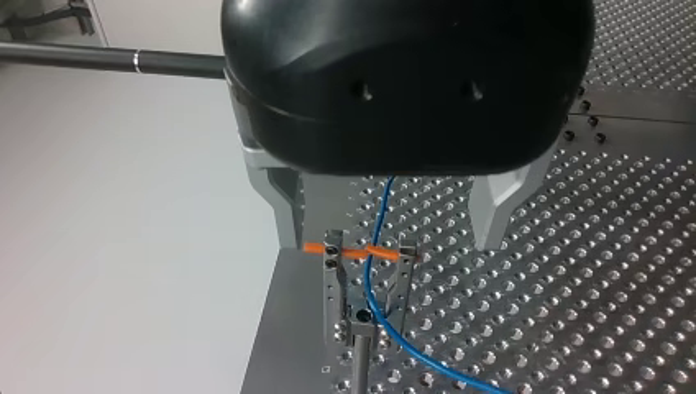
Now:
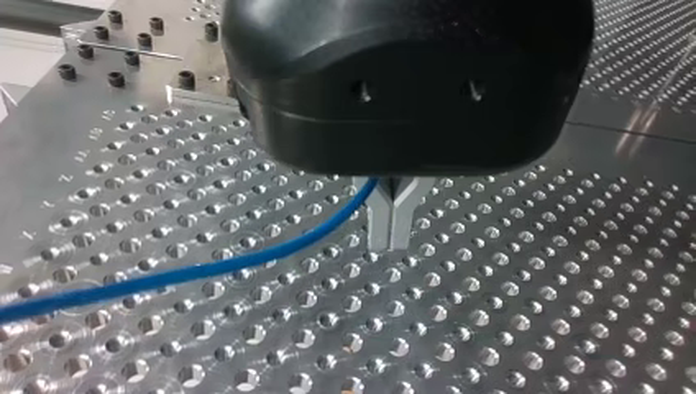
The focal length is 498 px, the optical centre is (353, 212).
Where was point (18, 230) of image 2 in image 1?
[343, 212]
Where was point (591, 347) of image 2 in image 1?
[679, 271]
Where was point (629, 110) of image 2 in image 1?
out of view
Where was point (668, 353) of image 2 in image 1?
out of view
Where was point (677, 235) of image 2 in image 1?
out of view
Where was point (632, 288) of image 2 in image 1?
out of view
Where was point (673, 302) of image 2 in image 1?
out of view
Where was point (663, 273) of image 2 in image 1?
out of view
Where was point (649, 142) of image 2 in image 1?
out of view
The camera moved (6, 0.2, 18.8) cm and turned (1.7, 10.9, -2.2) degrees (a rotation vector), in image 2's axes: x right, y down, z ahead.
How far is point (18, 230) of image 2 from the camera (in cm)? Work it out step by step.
In image 1: (343, 212)
Lens distortion: small
Without the rotation = (343, 212) rotated by (-1.7, -10.9, 2.2) degrees = (246, 225)
Shift in x = 246 − 18 = 228 px
Pixels from centre = 246 − 353 = -107 px
Depth = (focal length × move right − pixels from centre × move ahead) ÷ shift = (498 × 6 − (-107) × 18.8) ÷ 228 = (2988 − (-2011.6)) ÷ 228 = 4999.6 ÷ 228 = 21.9 cm
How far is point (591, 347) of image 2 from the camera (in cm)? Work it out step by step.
In image 1: (679, 271)
Lens distortion: small
Without the rotation = (679, 271) rotated by (-1.7, -10.9, 2.2) degrees = (556, 289)
Shift in y = 289 − 347 = -58 px
Pixels from centre = 289 − 212 = 77 px
Depth = (focal length × move down − pixels from centre × move ahead) ÷ shift = (498 × 0.2 − 77 × 18.8) ÷ (-58) = (99.6 − 1447.6) ÷ (-58) = -1348 ÷ (-58) = 23.2 cm
